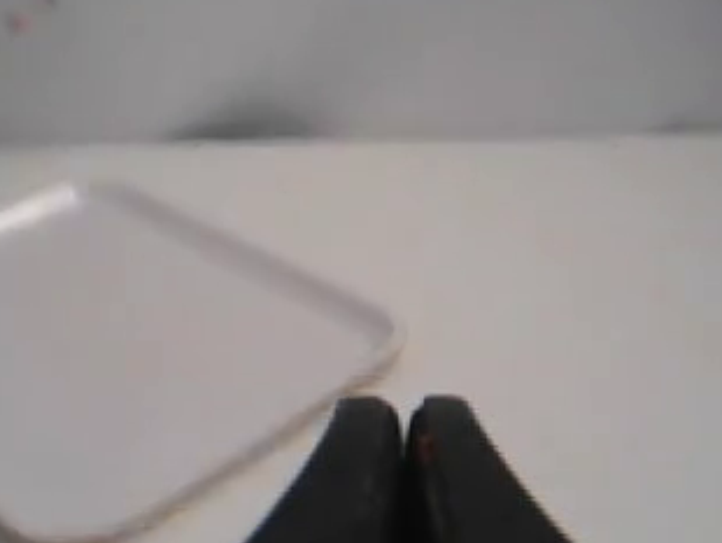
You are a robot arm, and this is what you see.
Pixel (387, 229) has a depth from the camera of 64 cm.
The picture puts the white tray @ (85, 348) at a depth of 54 cm.
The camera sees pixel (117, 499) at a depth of 45 cm.
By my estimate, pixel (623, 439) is 47 cm from the camera.
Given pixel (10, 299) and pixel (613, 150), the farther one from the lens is pixel (613, 150).
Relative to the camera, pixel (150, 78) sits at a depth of 75 cm.
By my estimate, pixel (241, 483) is 46 cm from the camera.
